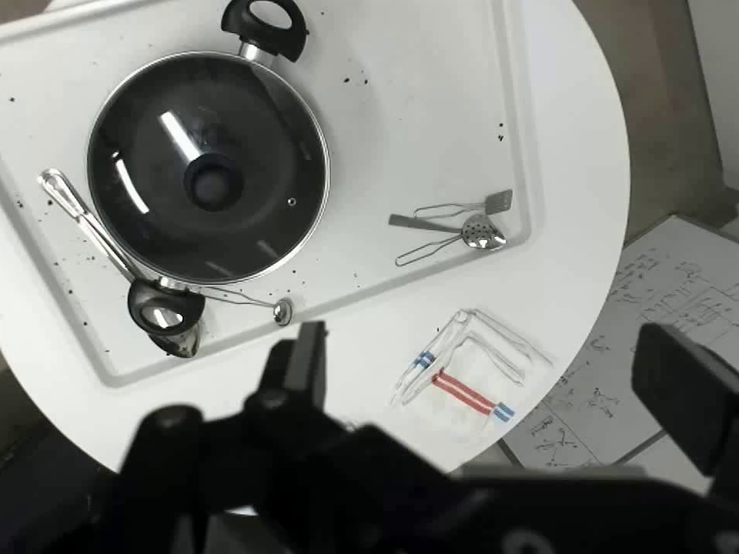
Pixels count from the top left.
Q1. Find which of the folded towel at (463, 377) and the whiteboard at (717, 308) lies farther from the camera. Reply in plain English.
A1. The whiteboard, by depth.

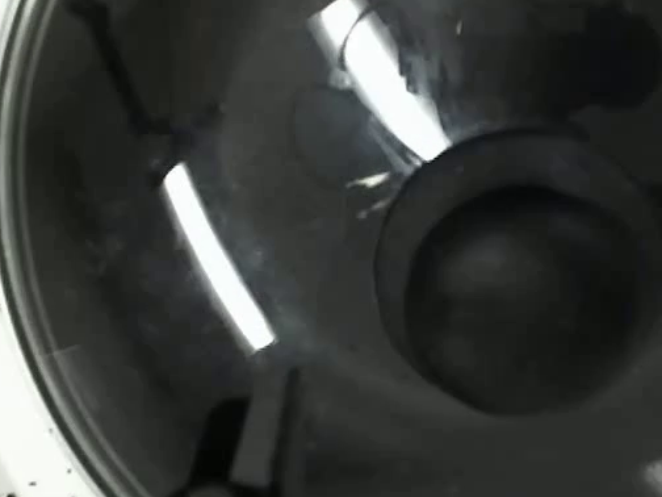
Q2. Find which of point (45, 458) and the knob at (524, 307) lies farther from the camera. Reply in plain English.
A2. Point (45, 458), by depth.

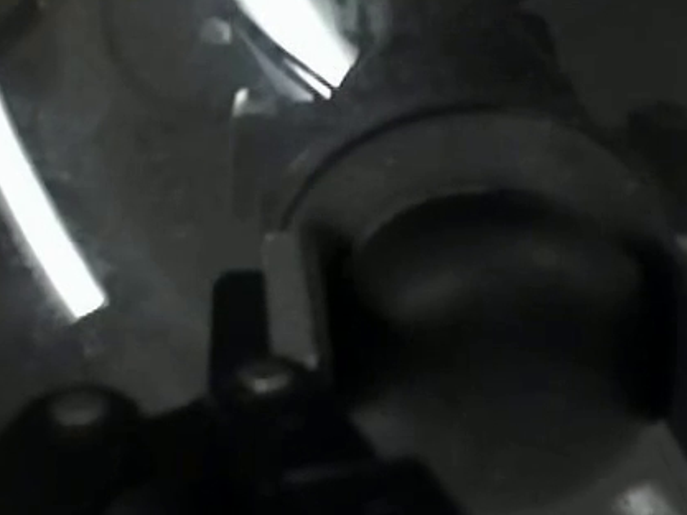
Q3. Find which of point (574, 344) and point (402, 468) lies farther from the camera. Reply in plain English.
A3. Point (574, 344), by depth.

